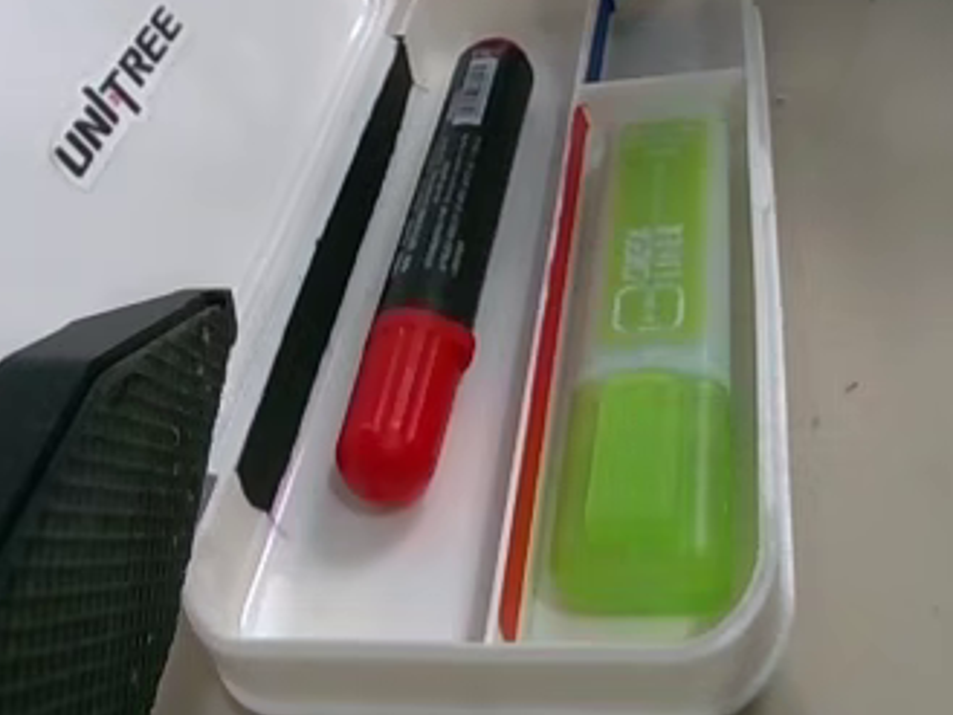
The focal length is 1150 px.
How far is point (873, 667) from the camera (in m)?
0.153
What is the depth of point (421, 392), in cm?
19.4
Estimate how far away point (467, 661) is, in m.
0.150
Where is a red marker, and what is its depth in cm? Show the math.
Location: (435, 270)
Opposite edges: (394, 260), (483, 288)
Size in the image = √((483 - 394)² + (288 - 260)²) = 93 px
Physical size ≈ 1.7 cm
Depth = focal length · physical size / size in the image = 1150 · 1.7 / 93 = 21.0 cm
